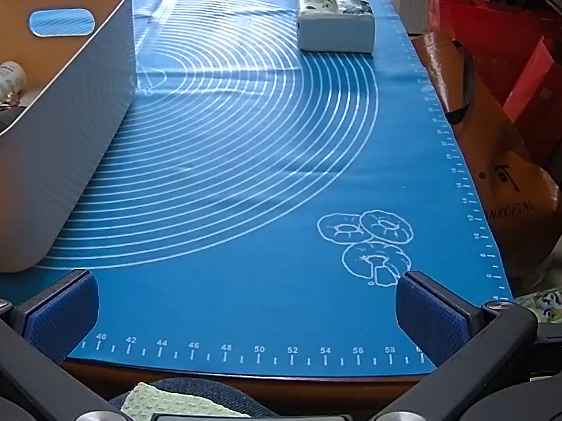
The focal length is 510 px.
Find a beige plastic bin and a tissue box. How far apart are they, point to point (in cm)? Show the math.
Beige plastic bin: pixel (5, 197), depth ≈ 28.8 cm
Tissue box: pixel (342, 24), depth ≈ 58.3 cm
Offset across the image ≈ 31.5 cm
Depth offset = 58.3 − 28.8 = 29.5 cm
Straight-line distance = √(offset across the image² + depth offset²) = √(31.5² + 29.5²) = 43.2 cm
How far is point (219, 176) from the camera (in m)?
0.426
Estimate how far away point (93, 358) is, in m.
0.286
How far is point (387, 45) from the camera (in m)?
0.628
